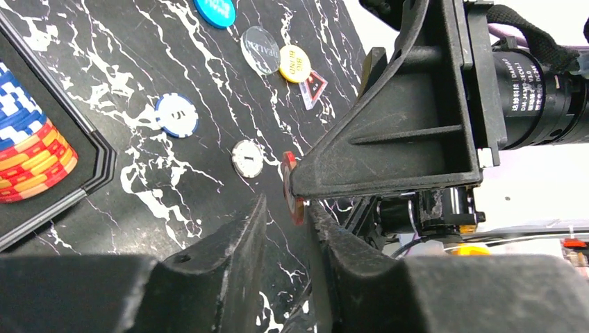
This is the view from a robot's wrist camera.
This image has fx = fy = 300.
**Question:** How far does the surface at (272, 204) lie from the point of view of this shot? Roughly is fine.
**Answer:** 0.33 m.

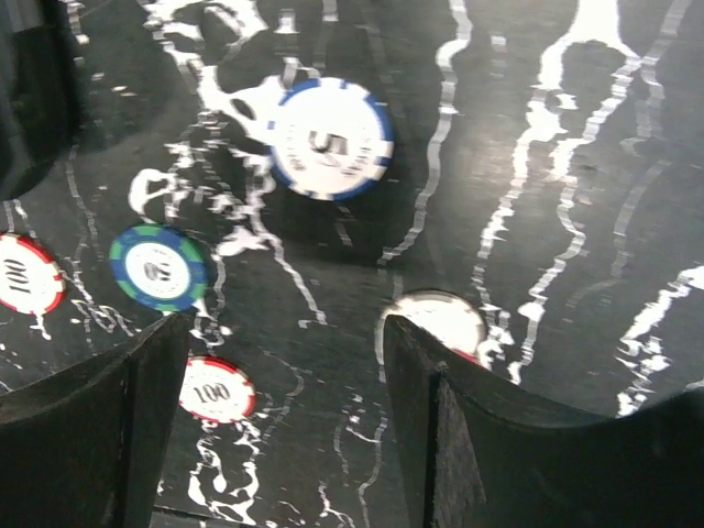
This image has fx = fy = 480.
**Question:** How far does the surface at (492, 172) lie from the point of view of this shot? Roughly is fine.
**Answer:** 0.16 m.

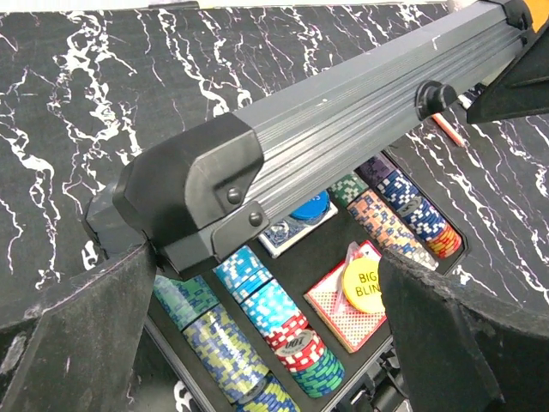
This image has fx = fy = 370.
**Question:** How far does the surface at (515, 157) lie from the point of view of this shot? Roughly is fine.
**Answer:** 0.61 m.

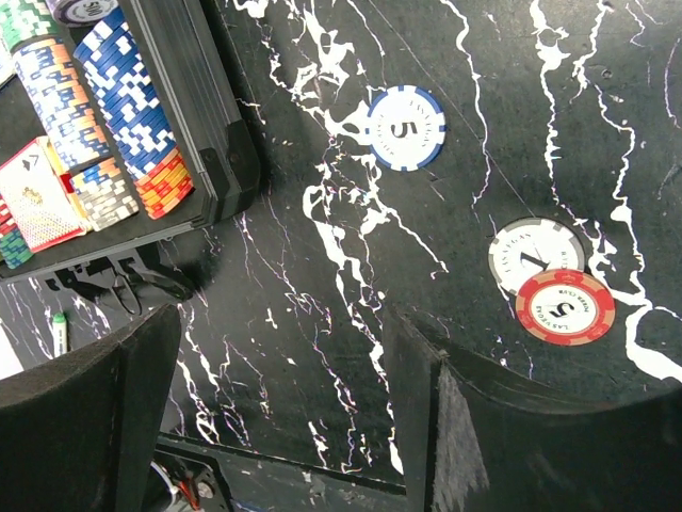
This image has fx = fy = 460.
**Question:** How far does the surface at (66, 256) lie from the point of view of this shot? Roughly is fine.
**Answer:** 0.33 m.

